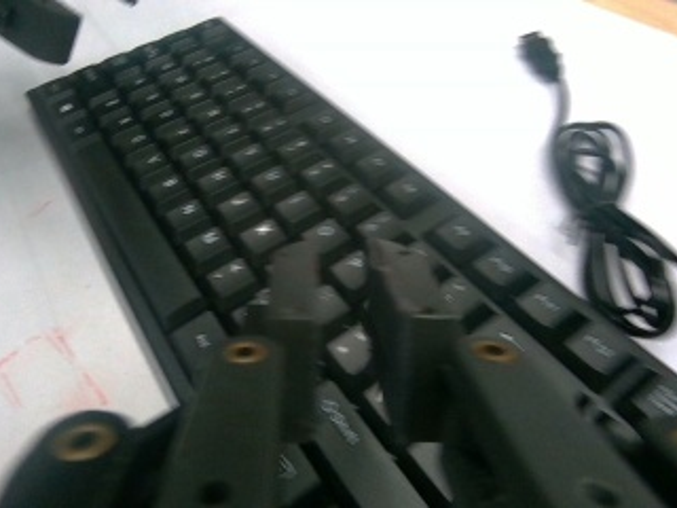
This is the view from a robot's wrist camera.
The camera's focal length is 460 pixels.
**Which lies at a shorter distance from the camera: the point at (104, 66) or the point at (485, 352)?**
the point at (485, 352)

**Which lies at a shorter distance from the camera: the point at (572, 30) or the point at (102, 227)?**
the point at (102, 227)

**Which lies at a shorter distance from the camera: the point at (468, 104) or the point at (580, 286)?**
the point at (580, 286)

**Depth reading at the point at (28, 98)?**
approx. 24.0cm

